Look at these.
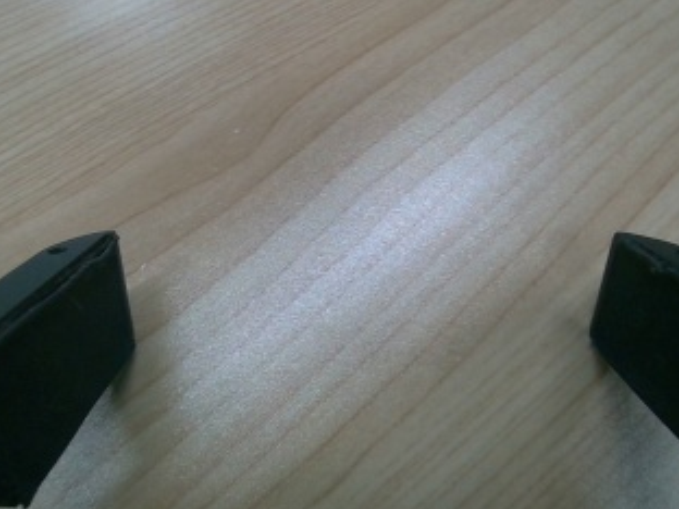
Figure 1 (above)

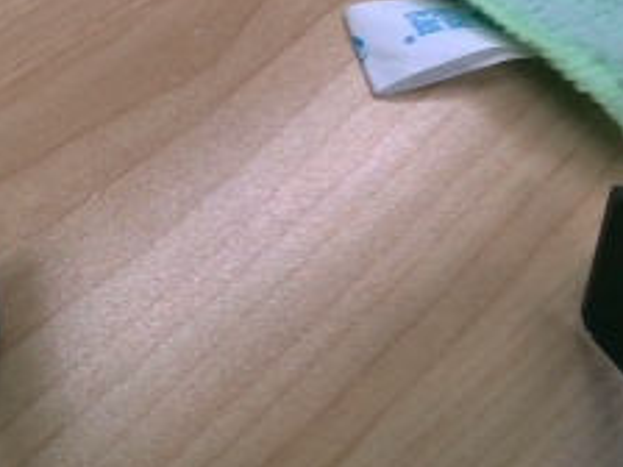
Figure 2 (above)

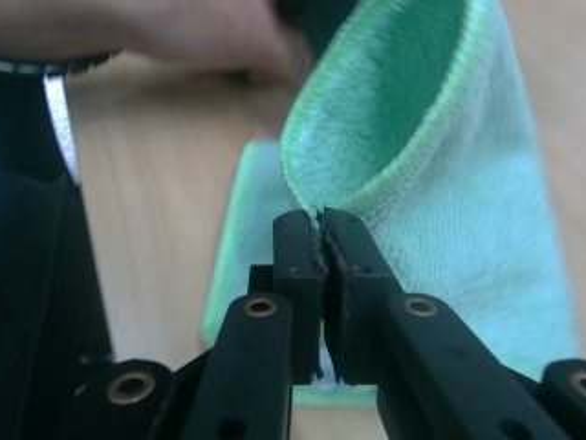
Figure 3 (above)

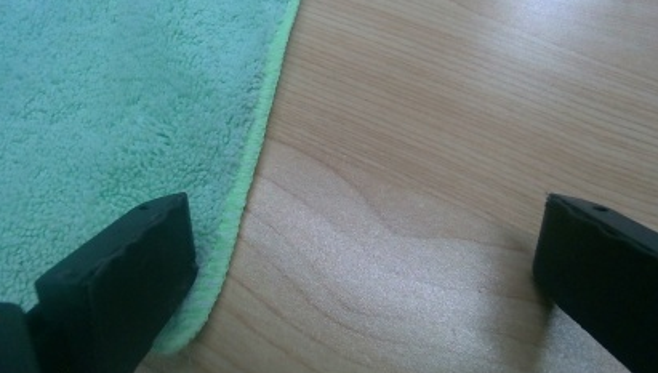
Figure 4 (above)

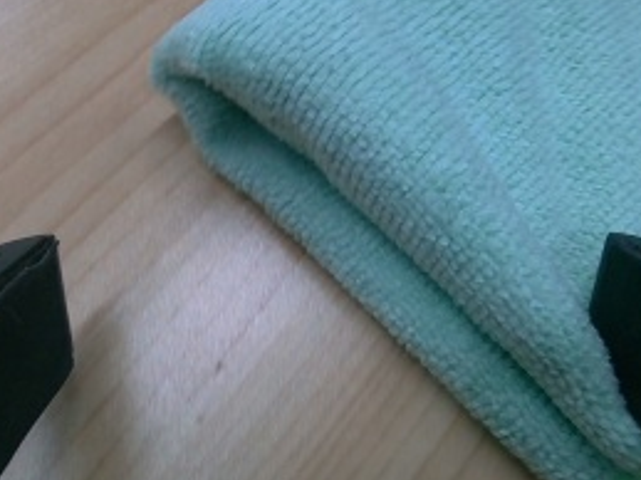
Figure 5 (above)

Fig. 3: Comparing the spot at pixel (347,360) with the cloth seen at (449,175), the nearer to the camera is the spot at pixel (347,360).
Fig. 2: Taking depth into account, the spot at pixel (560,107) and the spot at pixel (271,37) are 2 inches apart.
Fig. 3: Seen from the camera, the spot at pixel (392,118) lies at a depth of 7 inches.
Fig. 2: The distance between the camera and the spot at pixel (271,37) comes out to 5 inches.
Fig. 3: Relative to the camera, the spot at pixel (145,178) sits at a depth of 9 inches.
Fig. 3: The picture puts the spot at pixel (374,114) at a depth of 7 inches.
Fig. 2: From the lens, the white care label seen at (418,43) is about 5 inches away.
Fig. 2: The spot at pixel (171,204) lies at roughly 4 inches from the camera.
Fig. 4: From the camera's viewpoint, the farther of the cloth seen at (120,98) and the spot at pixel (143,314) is the cloth seen at (120,98).
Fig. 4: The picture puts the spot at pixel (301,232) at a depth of 4 inches.
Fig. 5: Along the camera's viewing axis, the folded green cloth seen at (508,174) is 4 inches out.
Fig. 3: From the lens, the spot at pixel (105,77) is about 11 inches away.
